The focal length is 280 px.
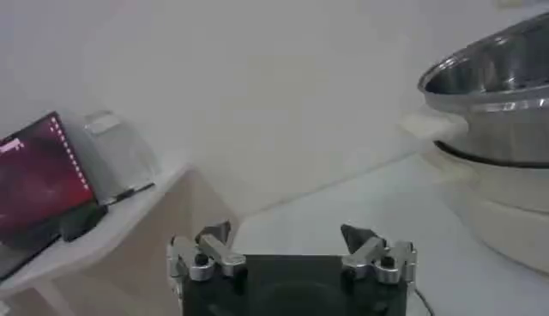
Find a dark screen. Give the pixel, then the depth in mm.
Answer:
(39,175), 744 mm

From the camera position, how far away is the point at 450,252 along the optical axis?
15.11 inches

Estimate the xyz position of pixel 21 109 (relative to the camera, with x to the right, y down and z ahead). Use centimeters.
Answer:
(-65.6, -12.8, 73.5)

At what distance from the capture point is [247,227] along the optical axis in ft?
2.342

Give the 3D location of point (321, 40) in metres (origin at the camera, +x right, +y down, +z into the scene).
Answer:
(0.103, -0.251, 0.602)

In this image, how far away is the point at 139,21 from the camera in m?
0.627

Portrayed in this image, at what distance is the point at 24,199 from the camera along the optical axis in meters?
0.767

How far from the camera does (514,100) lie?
0.234 m

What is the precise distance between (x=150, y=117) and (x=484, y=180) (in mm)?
677

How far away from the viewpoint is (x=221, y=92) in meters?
0.662

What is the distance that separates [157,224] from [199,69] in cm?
44.9

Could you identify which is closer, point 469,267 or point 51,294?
point 469,267

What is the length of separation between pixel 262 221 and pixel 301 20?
472 mm

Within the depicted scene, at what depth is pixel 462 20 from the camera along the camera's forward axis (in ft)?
1.850

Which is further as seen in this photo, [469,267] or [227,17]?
[227,17]

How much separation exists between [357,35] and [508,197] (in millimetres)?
429

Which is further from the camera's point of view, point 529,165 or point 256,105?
point 256,105

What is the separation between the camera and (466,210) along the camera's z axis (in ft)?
1.187
